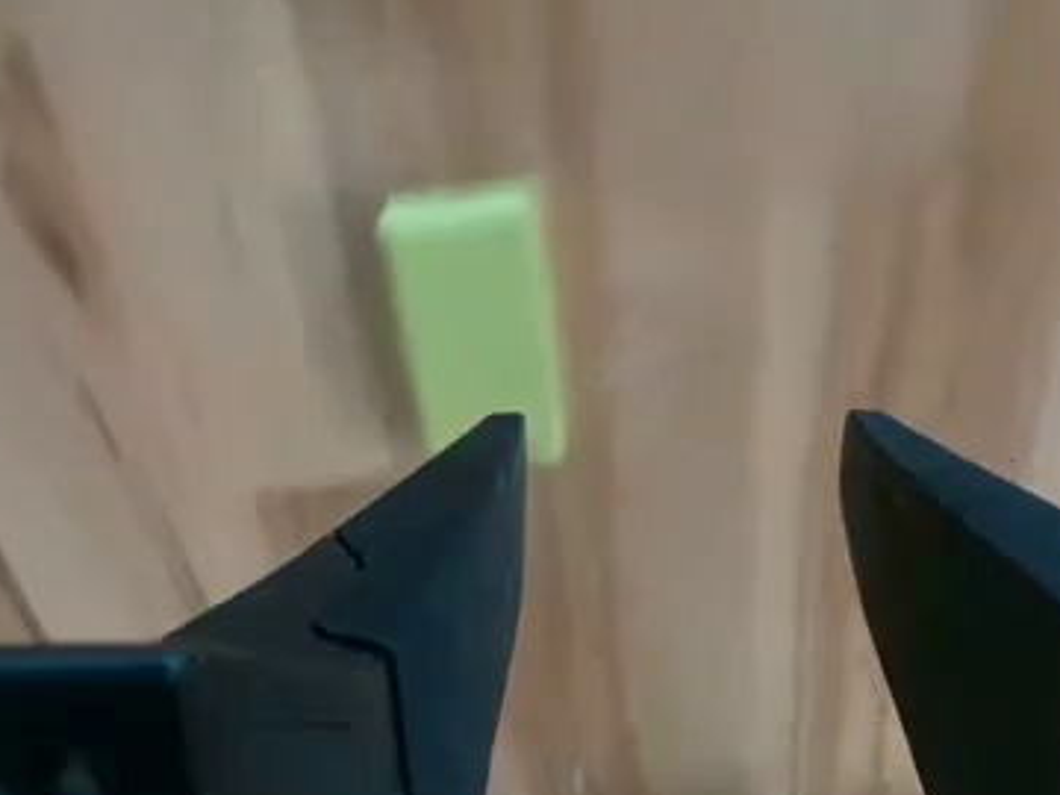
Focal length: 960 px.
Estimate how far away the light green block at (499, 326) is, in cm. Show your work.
Physical span ≈ 3.1 cm
Edges: (402, 338), (554, 320)
Apparent span = √((554 - 402)² + (338 - 320)²) = 153 px
Distance from the camera = focal length · physical span / apparent span = 960 · 3.1 / 153 = 19.5 cm
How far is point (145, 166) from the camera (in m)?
0.18
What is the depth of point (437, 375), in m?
0.20
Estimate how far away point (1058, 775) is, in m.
0.07
